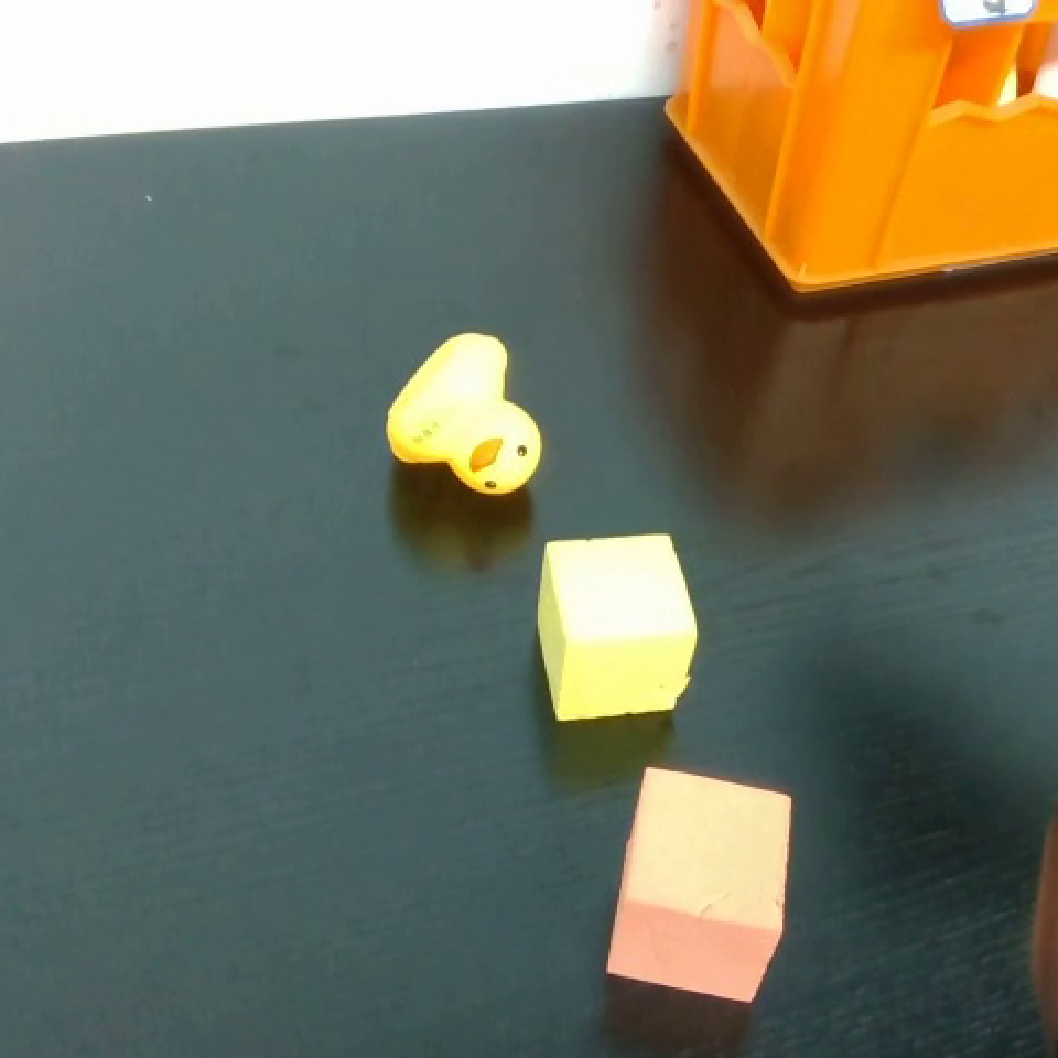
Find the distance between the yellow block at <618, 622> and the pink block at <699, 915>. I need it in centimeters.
Around 8.2 centimeters, point to point.

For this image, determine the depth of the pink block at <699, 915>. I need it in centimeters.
Roughly 29.9 centimeters from the viewpoint.

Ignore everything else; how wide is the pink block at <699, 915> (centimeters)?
Roughly 3.7 centimeters.

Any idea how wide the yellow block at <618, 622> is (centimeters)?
It measures about 4.4 centimeters.

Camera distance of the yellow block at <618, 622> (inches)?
The depth is 13.7 inches.

